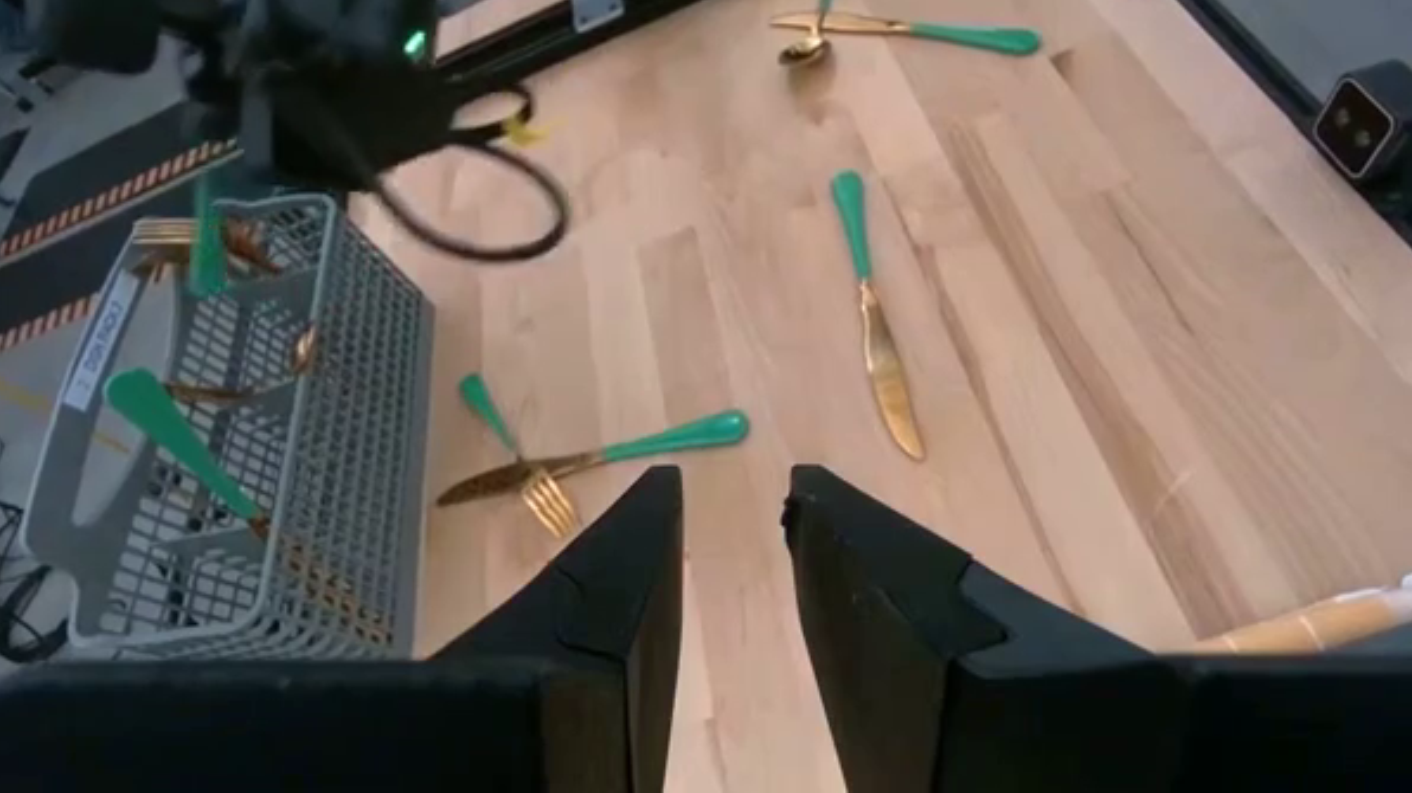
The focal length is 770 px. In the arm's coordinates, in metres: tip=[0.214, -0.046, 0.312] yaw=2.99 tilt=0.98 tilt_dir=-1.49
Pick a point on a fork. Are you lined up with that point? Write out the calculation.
Fork: at (546, 498)
Spot straight below the gripper: (914, 772)
Offset right in the image ≈ -0.207 m
Offset up in the image ≈ 0.173 m
Image right, in the arm's axes = (cos(yaw), sin(yaw)) = (cos(2.99), sin(2.99)) = (-0.989, 0.151)
Image up, in the arm's axes = (-sin(yaw), cos(yaw)) = (-0.151, -0.989)
Move = offset right × image right + offset up × image up = -0.207 × (-0.989, 0.151) + 0.173 × (-0.151, -0.989) = (0.179, -0.202) m
Goal = tip + move = (0.214, -0.046) + (0.179, -0.202) = (0.393, -0.248) m
Distance to move = √(0.179² + (-0.202)²) = 0.270 m
Lined up (within 0.02 m)? 0.270 ≥ 0.02, so no
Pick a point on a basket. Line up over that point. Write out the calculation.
Basket: at (202, 583)
Spot straight below the gripper: (914, 772)
Offset right in the image ≈ -0.362 m
Offset up in the image ≈ 0.097 m
Image right, in the arm's axes = (cos(yaw), sin(yaw)) = (cos(2.99), sin(2.99)) = (-0.989, 0.151)
Image up, in the arm's axes = (-sin(yaw), cos(yaw)) = (-0.151, -0.989)
Move = offset right × image right + offset up × image up = -0.362 × (-0.989, 0.151) + 0.097 × (-0.151, -0.989) = (0.343, -0.151) m
Goal = tip + move = (0.214, -0.046) + (0.343, -0.151) = (0.557, -0.197) m
Distance to move = √(0.343² + (-0.151)²) = 0.375 m
Lined up already (within 0.02 m)? 0.375 ≥ 0.02, so no
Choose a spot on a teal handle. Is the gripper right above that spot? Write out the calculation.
Teal handle: at (138, 398)
Spot straight below the gripper: (914, 772)
Offset right in the image ≈ -0.306 m
Offset up in the image ≈ 0.142 m
Image right, in the arm's axes = (cos(yaw), sin(yaw)) = (cos(2.99), sin(2.99)) = (-0.989, 0.151)
Image up, in the arm's axes = (-sin(yaw), cos(yaw)) = (-0.151, -0.989)
Move = offset right × image right + offset up × image up = -0.306 × (-0.989, 0.151) + 0.142 × (-0.151, -0.989) = (0.281, -0.187) m
Goal = tip + move = (0.214, -0.046) + (0.281, -0.187) = (0.495, -0.233) m
Distance to move = √(0.281² + (-0.187)²) = 0.338 m
Lined up (within 0.02 m)? 0.338 ≥ 0.02, so no
